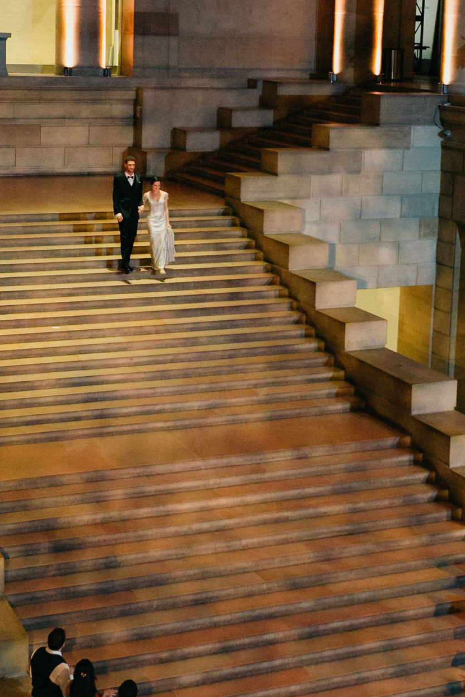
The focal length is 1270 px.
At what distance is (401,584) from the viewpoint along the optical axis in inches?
465

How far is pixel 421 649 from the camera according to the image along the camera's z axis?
1129 cm

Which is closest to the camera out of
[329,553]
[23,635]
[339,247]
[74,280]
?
[23,635]

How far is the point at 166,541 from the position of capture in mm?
11768

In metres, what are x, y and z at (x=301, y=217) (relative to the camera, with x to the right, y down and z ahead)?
(0.93, -1.77, 17.07)

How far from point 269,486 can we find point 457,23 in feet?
30.5

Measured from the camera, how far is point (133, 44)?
21290 mm

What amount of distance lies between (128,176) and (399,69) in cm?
991

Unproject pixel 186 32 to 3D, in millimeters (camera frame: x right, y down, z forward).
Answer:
(-802, -5486, 21782)

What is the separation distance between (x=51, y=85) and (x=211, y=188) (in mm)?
3452

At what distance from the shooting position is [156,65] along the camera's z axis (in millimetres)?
21515

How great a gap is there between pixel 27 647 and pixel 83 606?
914mm

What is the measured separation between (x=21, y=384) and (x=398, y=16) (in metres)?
13.2

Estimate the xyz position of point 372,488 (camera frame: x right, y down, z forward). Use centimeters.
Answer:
(141, 140, 1297)

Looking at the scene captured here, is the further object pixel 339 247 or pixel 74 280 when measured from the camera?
pixel 339 247

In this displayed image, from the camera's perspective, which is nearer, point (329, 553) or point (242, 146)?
point (329, 553)

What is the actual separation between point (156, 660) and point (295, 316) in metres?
6.01

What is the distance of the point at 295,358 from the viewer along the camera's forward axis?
14.9m

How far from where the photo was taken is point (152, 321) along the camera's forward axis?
1498 cm

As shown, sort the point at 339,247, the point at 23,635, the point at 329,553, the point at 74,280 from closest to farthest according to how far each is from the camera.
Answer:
the point at 23,635 → the point at 329,553 → the point at 74,280 → the point at 339,247

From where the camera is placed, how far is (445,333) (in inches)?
776

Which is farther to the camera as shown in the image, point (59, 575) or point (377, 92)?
point (377, 92)

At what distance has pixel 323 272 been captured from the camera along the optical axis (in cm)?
1597
